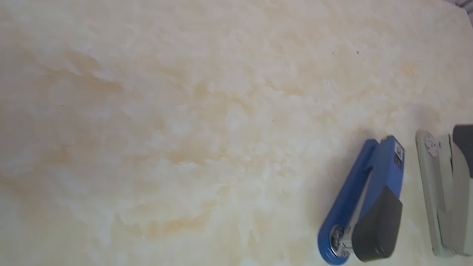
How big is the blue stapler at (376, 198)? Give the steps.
True size ≈ 13.2 cm
Edges: (346, 259), (403, 148)
Apparent size = sqrt((403 - 346)^2 + (259 - 148)^2) = 125 px
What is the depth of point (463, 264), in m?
0.382
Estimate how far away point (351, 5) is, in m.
0.440
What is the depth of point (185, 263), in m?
0.226
